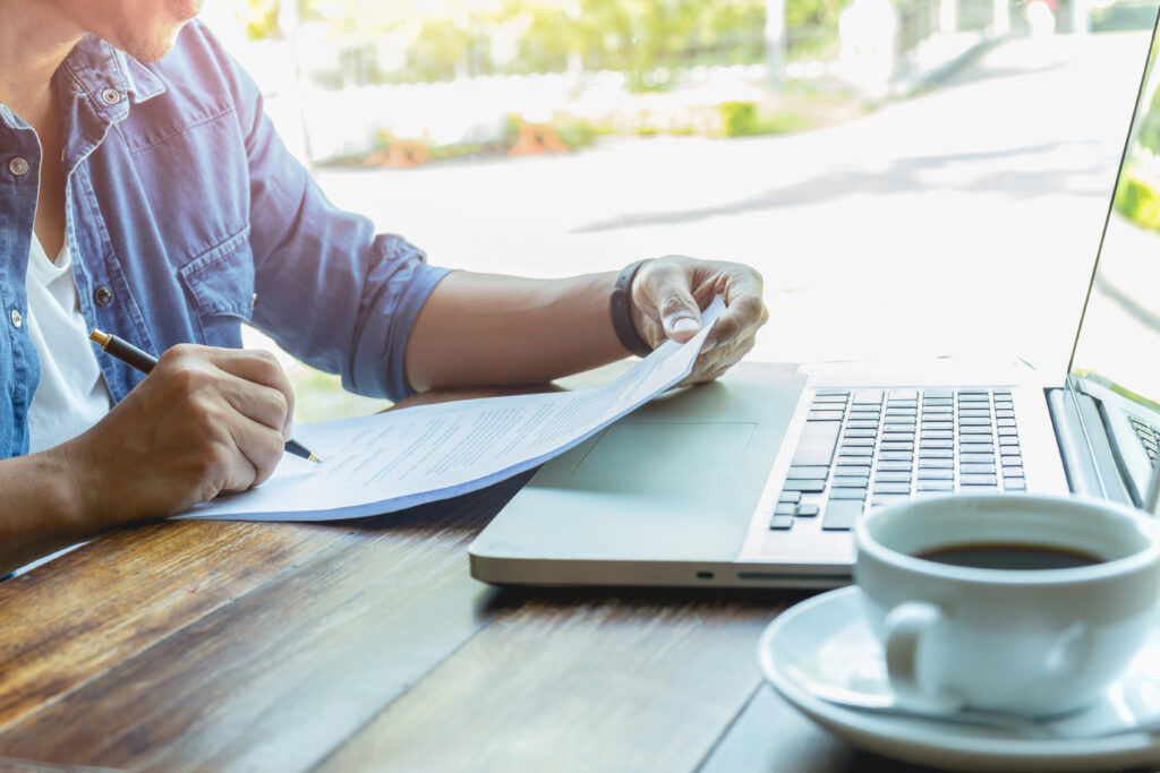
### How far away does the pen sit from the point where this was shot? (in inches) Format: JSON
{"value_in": 34.0}

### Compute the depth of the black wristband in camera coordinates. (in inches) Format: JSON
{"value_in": 38.5}

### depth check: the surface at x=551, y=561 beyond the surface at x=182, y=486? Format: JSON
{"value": false}

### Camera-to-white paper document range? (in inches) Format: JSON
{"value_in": 32.9}

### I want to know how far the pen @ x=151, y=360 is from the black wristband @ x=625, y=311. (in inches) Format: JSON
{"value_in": 10.5}

